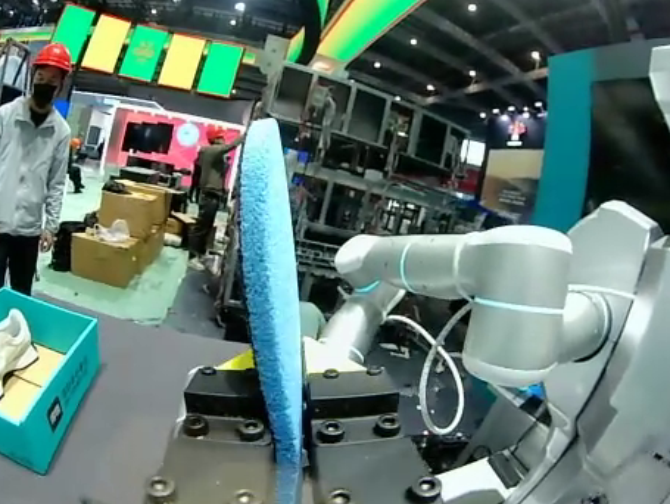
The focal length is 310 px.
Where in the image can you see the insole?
[267, 301]

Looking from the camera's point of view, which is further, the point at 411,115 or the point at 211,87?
the point at 211,87

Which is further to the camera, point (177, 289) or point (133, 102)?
point (133, 102)

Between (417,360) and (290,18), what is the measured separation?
6521mm

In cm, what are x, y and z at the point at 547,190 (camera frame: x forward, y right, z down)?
(194.6, 163.2, -41.9)

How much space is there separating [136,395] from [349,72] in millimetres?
7174

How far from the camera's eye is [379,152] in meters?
2.418

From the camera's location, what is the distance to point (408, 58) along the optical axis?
238.30 inches

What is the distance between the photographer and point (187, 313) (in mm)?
2439

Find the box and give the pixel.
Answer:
(58, 388)

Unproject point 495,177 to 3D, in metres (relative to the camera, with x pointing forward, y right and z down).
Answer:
(6.560, 3.846, -1.668)

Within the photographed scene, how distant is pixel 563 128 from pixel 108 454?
2871 millimetres

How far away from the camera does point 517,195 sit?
613.7 centimetres

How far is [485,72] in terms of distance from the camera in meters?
5.748

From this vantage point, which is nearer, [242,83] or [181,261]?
[181,261]

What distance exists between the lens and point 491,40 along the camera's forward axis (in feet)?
15.154

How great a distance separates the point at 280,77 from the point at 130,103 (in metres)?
5.449

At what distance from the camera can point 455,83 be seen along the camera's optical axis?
6.315 metres

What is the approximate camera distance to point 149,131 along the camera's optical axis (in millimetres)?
5260
